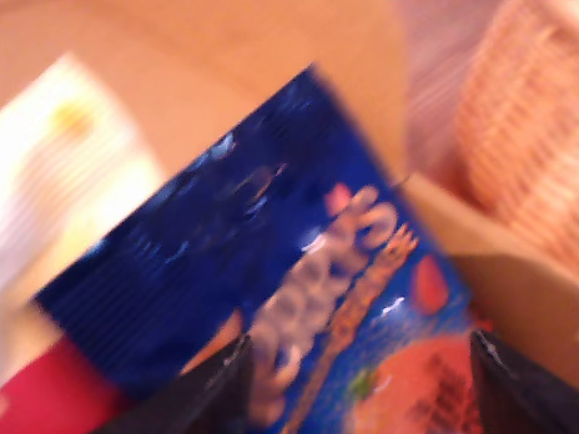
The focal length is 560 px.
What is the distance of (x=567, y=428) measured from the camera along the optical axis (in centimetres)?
8.3

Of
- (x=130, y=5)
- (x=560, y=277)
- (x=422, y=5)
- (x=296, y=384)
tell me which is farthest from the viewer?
(x=422, y=5)

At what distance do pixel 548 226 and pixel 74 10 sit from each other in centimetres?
23.2

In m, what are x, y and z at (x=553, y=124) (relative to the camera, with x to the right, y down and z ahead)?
(0.101, -0.036, 0.210)

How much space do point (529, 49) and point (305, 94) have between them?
11.3 cm

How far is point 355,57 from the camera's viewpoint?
22.0 cm

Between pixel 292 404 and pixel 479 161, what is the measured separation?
164mm

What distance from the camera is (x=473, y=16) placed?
18.04 inches

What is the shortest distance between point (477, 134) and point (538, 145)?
4.2 centimetres

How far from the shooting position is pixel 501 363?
0.354 ft

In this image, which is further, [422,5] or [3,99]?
[422,5]

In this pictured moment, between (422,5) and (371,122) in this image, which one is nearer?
(371,122)

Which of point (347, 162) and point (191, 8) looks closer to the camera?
point (347, 162)

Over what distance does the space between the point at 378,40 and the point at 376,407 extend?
0.132 meters

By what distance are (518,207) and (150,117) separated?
0.504 ft

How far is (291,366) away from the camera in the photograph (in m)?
0.141

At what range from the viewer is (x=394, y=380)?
0.512 feet

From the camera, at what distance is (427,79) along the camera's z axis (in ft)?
1.259

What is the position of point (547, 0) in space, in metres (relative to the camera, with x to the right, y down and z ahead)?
(0.098, -0.082, 0.209)

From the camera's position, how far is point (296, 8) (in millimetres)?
225

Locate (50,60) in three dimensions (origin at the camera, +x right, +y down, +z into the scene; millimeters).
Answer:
(-98, -64, 245)

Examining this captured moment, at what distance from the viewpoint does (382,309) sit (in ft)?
0.527

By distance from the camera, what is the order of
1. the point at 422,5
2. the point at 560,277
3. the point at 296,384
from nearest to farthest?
1. the point at 296,384
2. the point at 560,277
3. the point at 422,5
